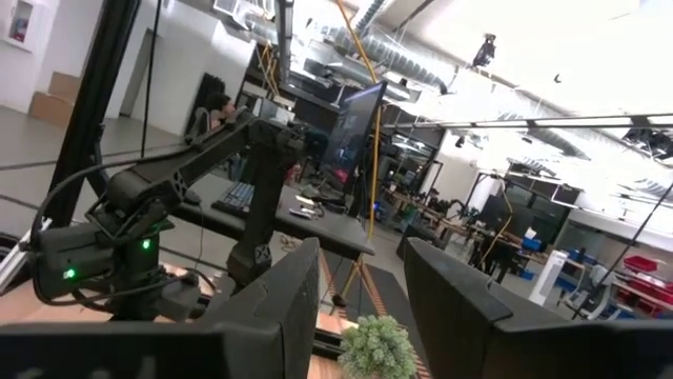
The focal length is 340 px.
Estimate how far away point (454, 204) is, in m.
5.271
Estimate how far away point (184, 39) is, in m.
5.399
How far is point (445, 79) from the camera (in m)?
4.409
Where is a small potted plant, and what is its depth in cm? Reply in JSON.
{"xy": [376, 357], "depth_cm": 59.4}
